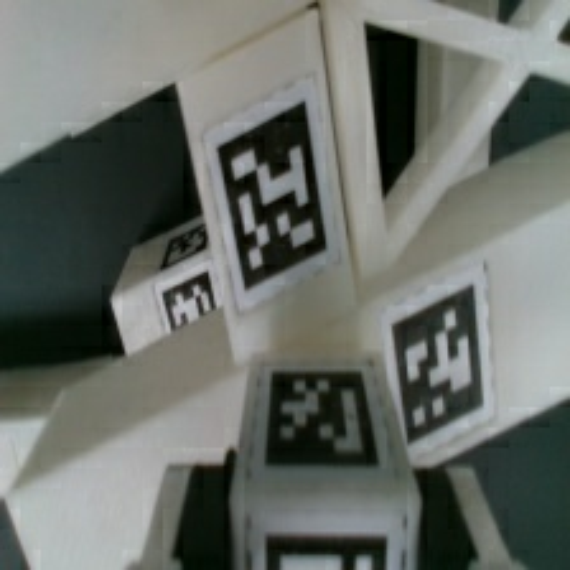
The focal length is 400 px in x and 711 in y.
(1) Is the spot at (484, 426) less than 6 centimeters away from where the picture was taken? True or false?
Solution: False
